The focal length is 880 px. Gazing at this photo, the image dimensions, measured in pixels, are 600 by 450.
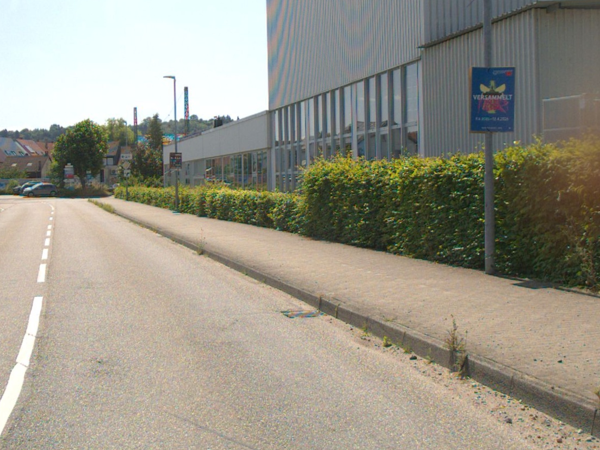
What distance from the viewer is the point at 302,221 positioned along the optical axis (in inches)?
884

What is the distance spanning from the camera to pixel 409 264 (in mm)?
14210

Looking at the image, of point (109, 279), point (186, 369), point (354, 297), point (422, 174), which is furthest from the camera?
point (422, 174)

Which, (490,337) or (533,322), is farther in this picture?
(533,322)

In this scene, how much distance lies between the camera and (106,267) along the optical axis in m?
16.3

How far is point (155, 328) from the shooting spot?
30.6ft

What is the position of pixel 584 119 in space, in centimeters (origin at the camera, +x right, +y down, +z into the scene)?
(448, -160, 1429)

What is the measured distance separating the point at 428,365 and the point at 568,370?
1380 millimetres

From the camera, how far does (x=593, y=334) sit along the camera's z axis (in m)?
7.92

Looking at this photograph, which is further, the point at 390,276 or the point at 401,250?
the point at 401,250

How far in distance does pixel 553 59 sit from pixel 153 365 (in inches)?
480

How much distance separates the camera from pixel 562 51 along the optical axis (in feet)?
54.7

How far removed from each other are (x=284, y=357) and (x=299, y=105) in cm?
2586

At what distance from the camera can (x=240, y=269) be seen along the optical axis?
1583 centimetres

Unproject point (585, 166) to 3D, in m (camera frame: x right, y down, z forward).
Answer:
(3.45, -0.68, 11.00)

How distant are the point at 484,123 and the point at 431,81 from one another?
366 inches

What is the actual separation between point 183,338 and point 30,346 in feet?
4.93

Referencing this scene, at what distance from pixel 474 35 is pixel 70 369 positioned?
14.4 m

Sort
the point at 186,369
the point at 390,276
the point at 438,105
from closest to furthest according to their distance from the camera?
the point at 186,369
the point at 390,276
the point at 438,105

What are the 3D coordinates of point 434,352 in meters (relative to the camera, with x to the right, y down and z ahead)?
(1.18, 1.07, 7.94)

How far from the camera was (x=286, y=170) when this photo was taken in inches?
1388

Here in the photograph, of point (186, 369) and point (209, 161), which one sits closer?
point (186, 369)

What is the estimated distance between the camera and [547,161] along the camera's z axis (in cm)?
1170
